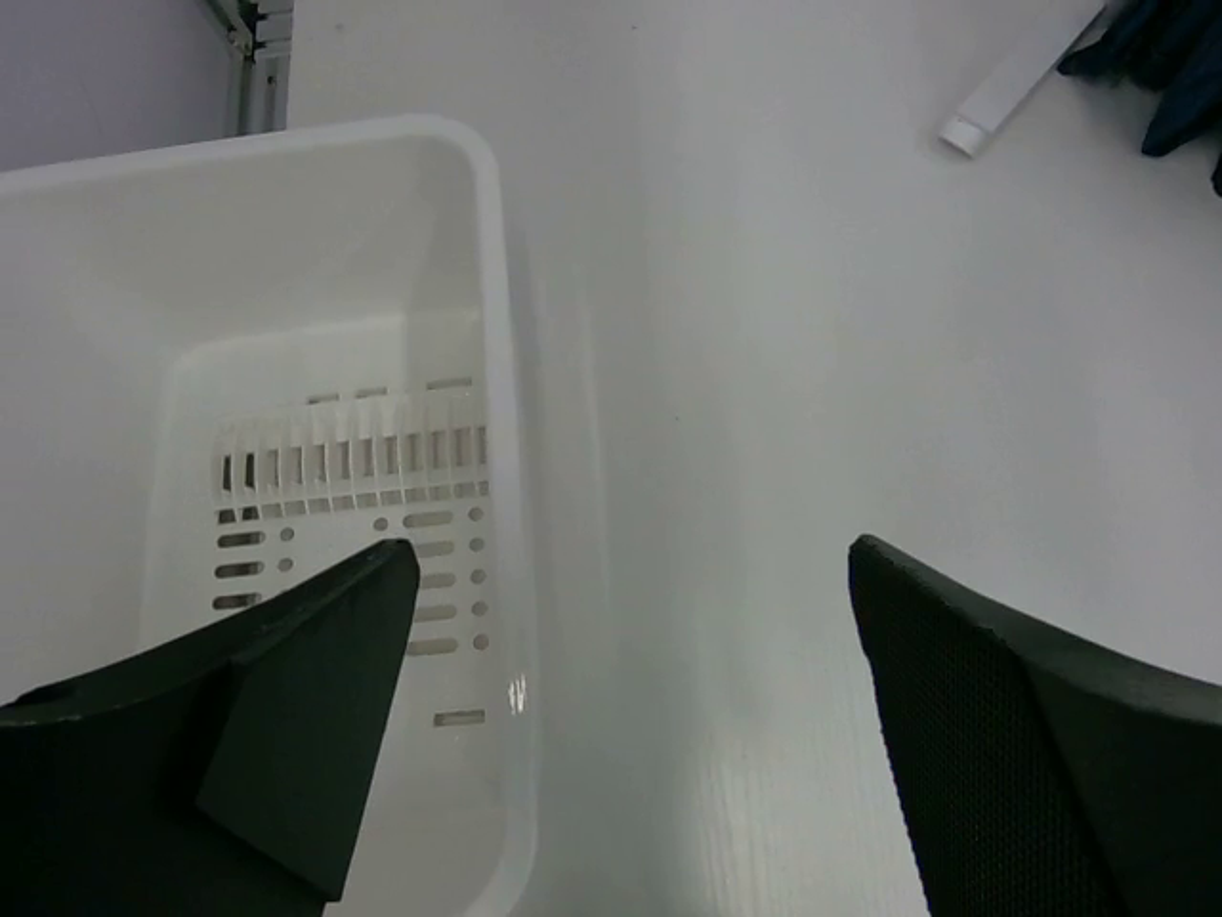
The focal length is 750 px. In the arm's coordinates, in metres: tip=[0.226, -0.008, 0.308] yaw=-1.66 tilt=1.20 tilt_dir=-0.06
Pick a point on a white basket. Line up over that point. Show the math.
White basket: pixel (260, 371)
Going straight down, the gripper lands at: (665, 657)
Offset right in the picture: about -0.259 m
Offset up in the picture: about 0.176 m
Picture right, in the arm's axes = (cos(yaw), sin(yaw)) = (cos(-1.66), sin(-1.66)) = (-0.089, -0.996)
Picture up, in the arm's axes = (-sin(yaw), cos(yaw)) = (0.996, -0.089)
Move = offset right * picture right + offset up * picture up = -0.259 * (-0.089, -0.996) + 0.176 * (0.996, -0.089) = (0.198, 0.242) m
New position = tip + move = (0.226, -0.008) + (0.198, 0.242) = (0.424, 0.234) m
Distance to move = sqrt(0.198^2 + 0.242^2) = 0.313 m
Lined up to begin with (within 0.02 m)? 0.313 >= 0.02, so no
